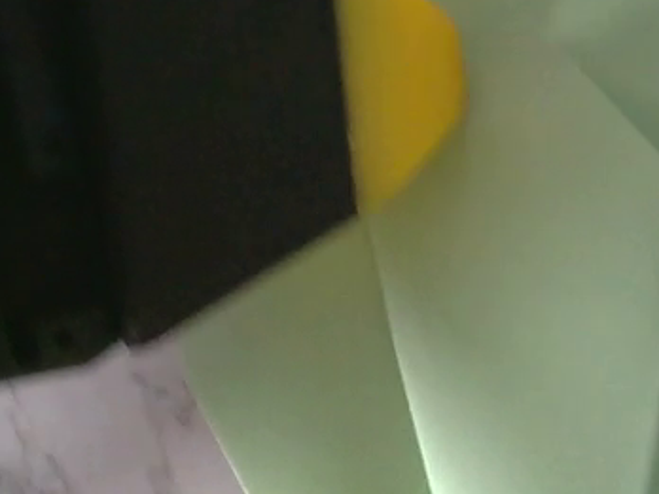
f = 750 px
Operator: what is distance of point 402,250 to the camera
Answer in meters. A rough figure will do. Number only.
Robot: 0.14
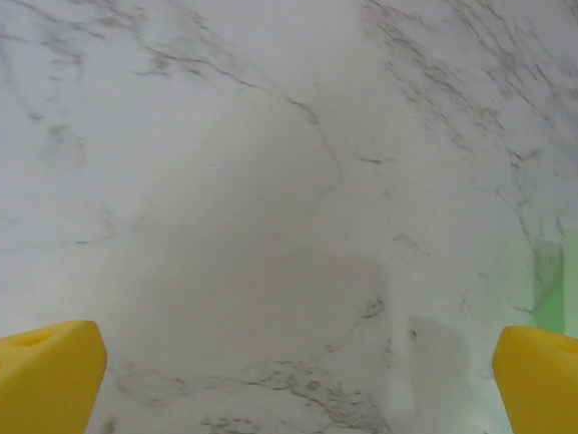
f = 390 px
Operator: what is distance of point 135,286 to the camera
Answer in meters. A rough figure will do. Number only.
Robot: 0.14
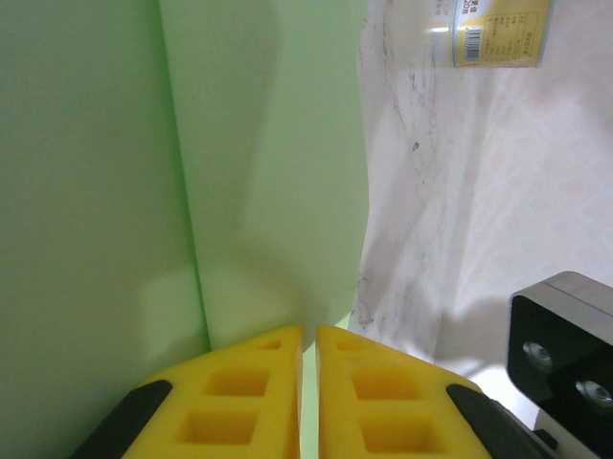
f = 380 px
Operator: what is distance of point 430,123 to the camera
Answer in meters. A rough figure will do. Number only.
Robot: 0.26
